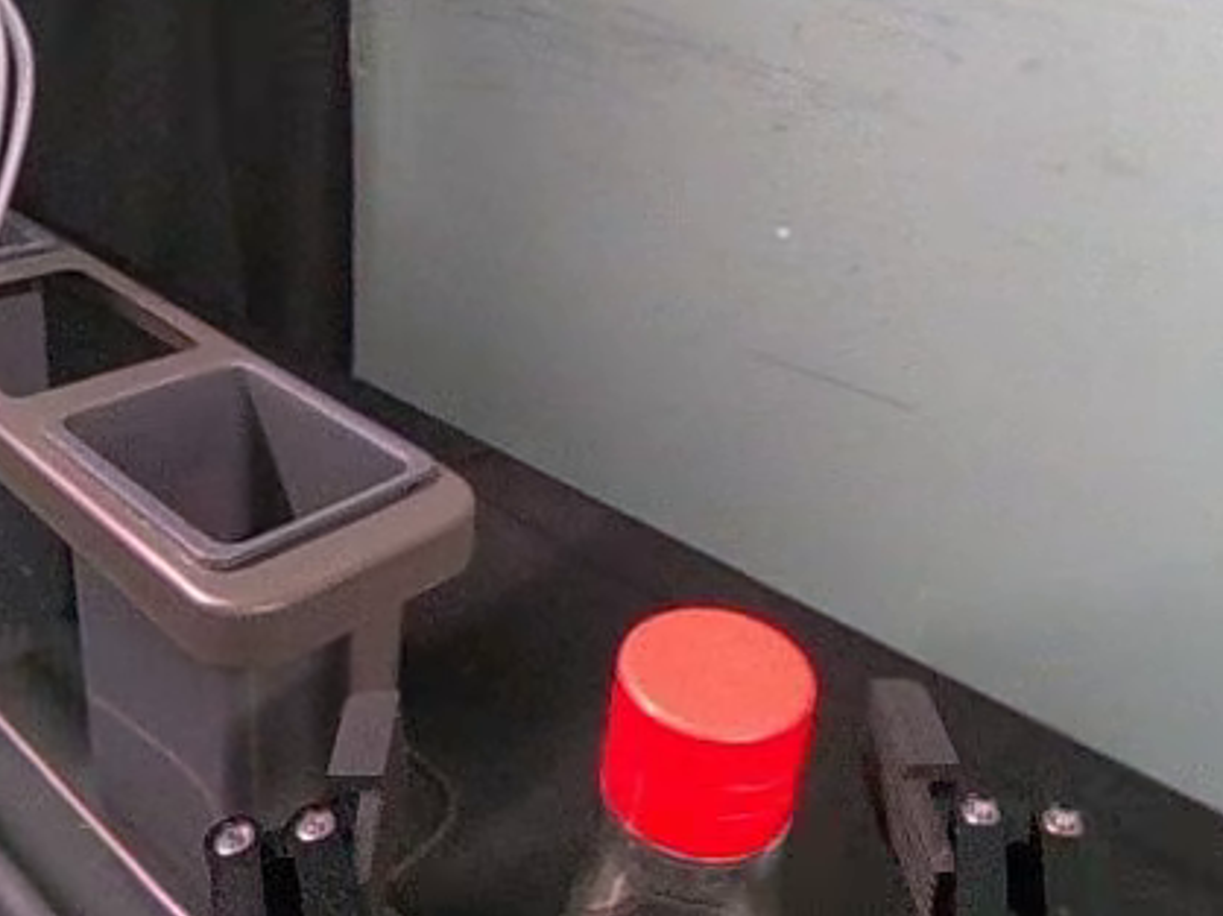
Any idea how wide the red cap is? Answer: 2.7 cm
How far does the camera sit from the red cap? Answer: 16.2 cm
